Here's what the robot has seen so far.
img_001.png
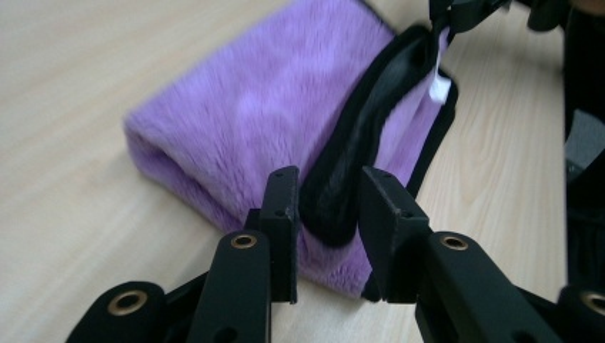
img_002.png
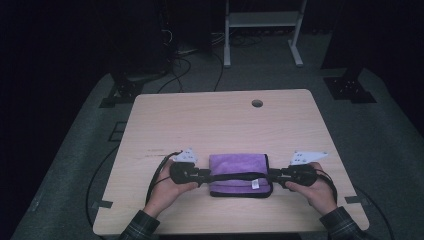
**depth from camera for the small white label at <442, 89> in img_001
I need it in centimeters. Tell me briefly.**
I'd estimate 24.4cm.

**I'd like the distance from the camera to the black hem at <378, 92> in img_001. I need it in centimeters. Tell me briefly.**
Estimated at 18.3cm.

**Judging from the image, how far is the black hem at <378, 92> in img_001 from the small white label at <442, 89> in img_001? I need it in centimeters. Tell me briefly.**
Roughly 9.0cm in a straight line.

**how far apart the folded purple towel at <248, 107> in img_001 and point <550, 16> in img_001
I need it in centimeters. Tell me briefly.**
I get 28.0cm.

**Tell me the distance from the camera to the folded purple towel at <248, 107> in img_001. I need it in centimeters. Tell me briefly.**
It's roughly 18.4cm from the lens.

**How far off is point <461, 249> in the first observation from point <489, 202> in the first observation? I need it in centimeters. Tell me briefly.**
The distance is about 16.4cm.

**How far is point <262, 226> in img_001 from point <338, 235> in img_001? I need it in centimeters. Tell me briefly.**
They're about 4.9cm apart.

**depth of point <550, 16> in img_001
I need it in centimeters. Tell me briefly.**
26.9cm from the camera.

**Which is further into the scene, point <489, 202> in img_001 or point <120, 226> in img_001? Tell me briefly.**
I think point <489, 202> in img_001.

